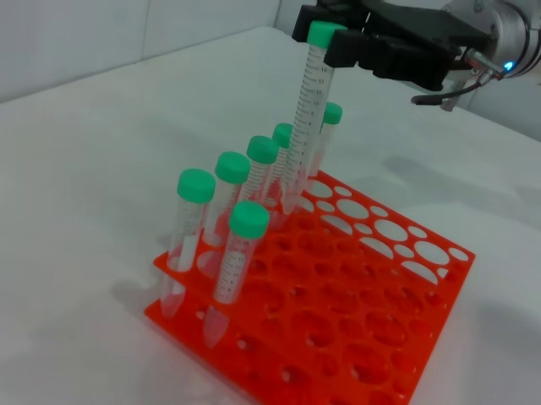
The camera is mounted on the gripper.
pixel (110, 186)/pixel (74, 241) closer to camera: pixel (74, 241)
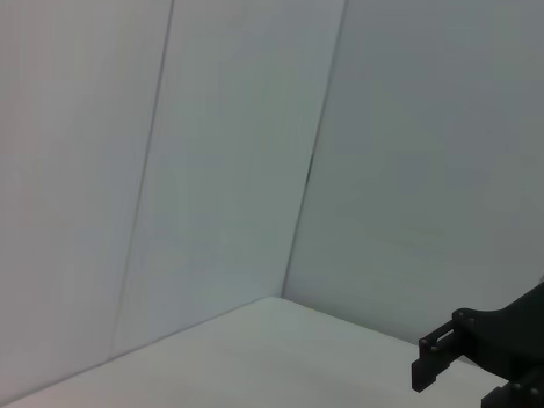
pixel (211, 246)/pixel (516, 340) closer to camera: pixel (516, 340)
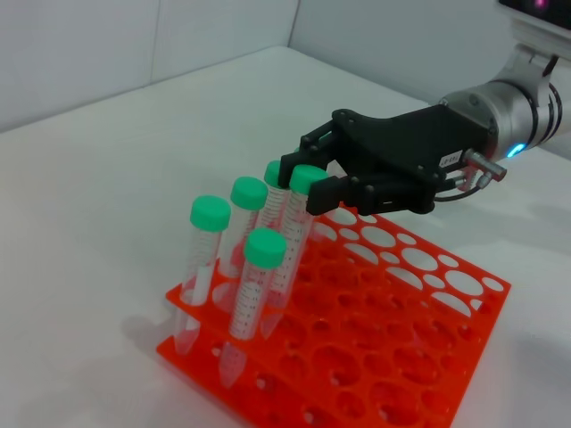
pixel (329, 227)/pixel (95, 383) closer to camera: pixel (95, 383)
